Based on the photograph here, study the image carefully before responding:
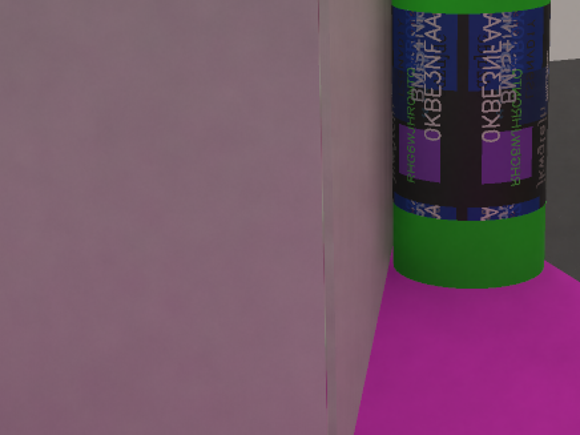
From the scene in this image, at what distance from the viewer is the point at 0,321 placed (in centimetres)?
55.2

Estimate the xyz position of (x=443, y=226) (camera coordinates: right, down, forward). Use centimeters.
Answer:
(8.6, 0.5, 79.4)

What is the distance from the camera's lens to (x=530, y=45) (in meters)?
0.771

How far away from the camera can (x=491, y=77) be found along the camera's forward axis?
0.766 m

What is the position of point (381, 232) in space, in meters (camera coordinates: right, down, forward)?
(0.050, 0.008, 0.777)

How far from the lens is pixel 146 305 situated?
542 millimetres

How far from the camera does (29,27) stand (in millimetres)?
516

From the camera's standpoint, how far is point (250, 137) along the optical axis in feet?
1.695

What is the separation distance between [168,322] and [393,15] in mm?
313

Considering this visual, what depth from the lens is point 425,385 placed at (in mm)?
674

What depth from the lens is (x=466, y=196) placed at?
78.5 centimetres

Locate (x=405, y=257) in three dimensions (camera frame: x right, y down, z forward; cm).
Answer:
(6.6, 2.3, 81.9)

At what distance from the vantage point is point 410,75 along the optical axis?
0.784 m
